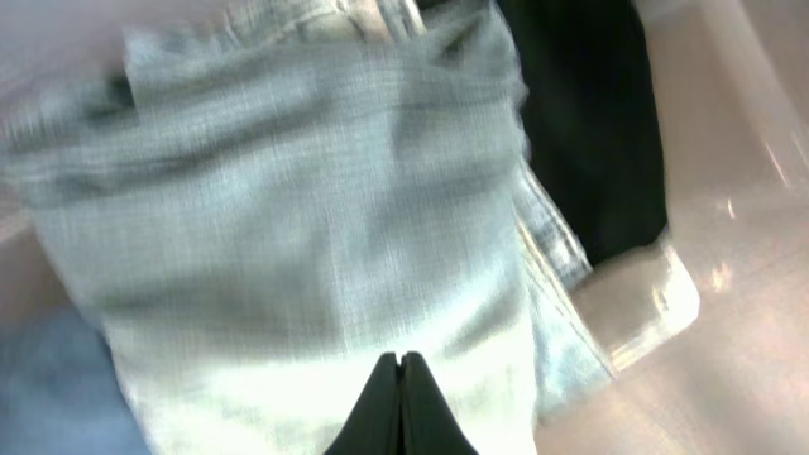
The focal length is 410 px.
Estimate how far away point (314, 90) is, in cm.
21.8
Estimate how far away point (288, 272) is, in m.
0.217
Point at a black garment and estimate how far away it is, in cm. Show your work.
Pixel: (588, 111)
Edge pixels: (529, 136), (655, 110)
Apparent size = √((655 - 529)² + (136 - 110)²) = 129 px
True size ≈ 7.9 cm
Distance from the camera = focal length · true size / apparent size = 410 · 7.9 / 129 = 25.1 cm
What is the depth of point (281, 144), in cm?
21.5
